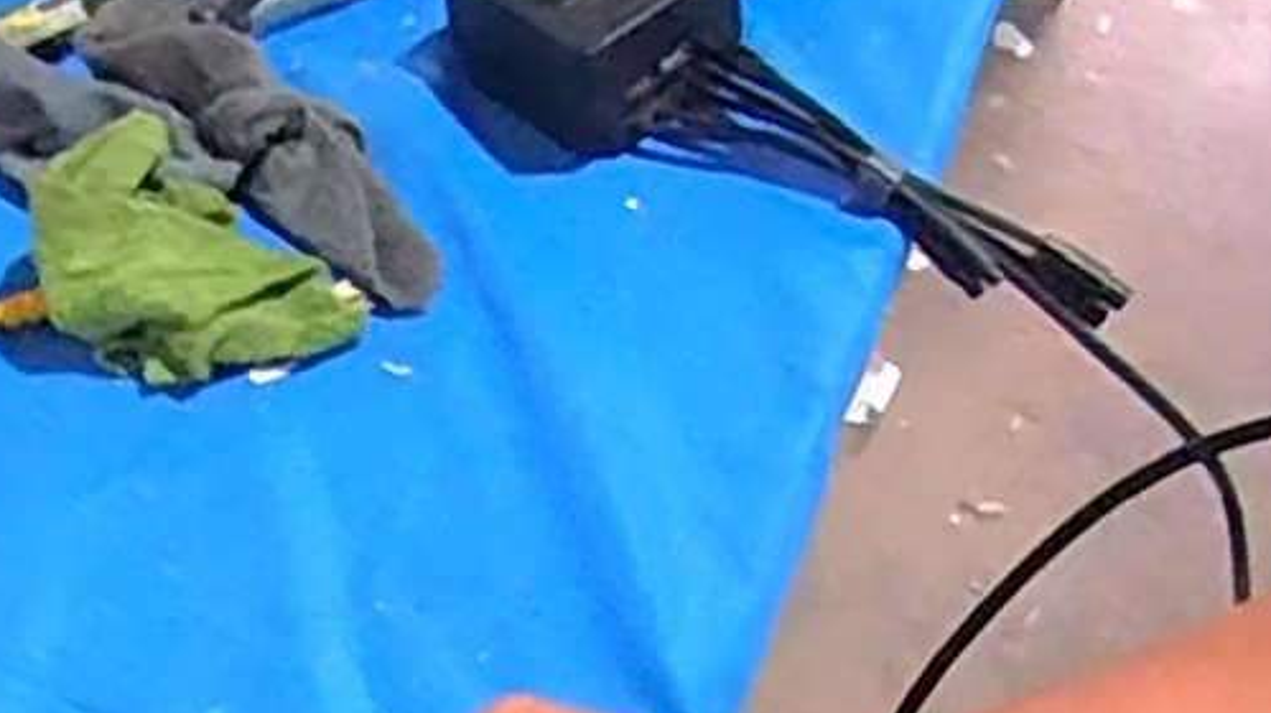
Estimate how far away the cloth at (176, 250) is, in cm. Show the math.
Endpoints: (63, 152), (302, 366)
Real size ≈ 10.1 cm
Apparent size = √((302 - 63)² + (366 - 152)²) = 321 px
Focal length ≈ 1660 px
Depth = focal length · real size / apparent size = 1660 · 10.1 / 321 = 52.2 cm
